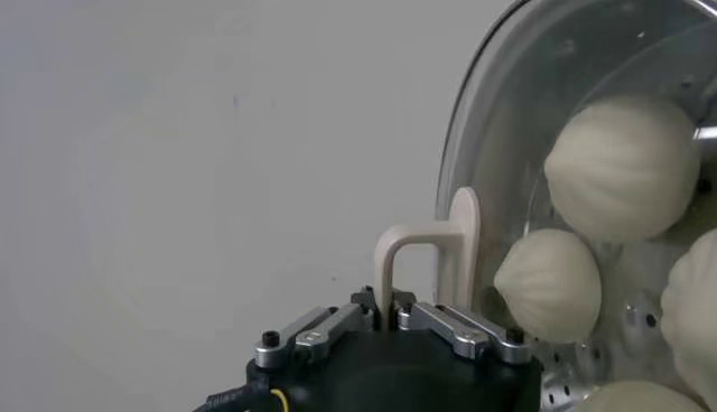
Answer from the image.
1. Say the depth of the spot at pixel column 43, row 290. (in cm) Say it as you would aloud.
Forty-nine centimetres.
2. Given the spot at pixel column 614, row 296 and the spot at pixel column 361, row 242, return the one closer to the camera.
The spot at pixel column 614, row 296.
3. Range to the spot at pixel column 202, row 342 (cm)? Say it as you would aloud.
Fifty centimetres.
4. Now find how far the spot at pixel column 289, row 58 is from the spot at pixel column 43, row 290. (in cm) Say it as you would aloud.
Forty-five centimetres.
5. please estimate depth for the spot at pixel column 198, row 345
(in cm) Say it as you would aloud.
Fifty centimetres.
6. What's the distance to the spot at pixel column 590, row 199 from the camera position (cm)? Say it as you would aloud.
Eighteen centimetres.
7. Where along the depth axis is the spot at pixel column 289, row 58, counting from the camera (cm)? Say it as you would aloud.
Forty-six centimetres.
